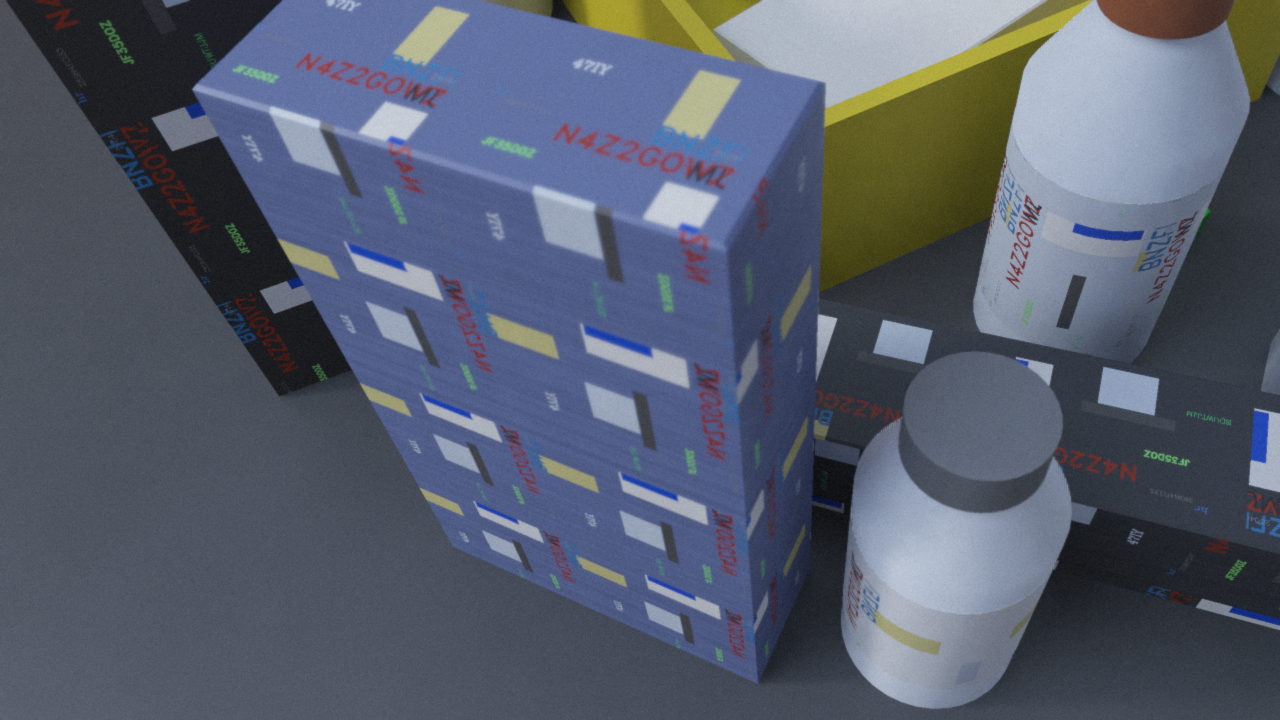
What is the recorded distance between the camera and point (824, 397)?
0.298 meters

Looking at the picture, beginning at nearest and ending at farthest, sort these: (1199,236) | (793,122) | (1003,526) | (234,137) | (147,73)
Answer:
(793,122) → (234,137) → (1003,526) → (147,73) → (1199,236)

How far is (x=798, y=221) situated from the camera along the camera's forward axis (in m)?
0.179

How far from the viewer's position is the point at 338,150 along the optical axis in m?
0.178

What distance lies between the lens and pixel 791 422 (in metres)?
0.225

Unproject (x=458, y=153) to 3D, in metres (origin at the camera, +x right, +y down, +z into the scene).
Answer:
(-0.028, -0.032, 0.167)

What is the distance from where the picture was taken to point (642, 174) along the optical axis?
0.160 m

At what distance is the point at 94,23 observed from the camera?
9.90 inches

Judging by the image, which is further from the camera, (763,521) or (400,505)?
(400,505)

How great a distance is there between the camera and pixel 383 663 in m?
0.310

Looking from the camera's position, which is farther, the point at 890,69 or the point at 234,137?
the point at 890,69

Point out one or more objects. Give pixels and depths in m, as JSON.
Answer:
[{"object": "bottle", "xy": [954, 530], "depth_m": 0.218}]

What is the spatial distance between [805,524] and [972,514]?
0.071 meters

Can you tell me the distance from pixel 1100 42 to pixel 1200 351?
0.415 feet

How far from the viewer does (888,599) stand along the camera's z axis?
0.801 ft

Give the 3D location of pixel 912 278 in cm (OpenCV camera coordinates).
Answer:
(9.3, -2.8, 36.9)

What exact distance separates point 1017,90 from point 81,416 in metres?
0.329

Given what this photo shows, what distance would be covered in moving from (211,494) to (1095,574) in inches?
10.60
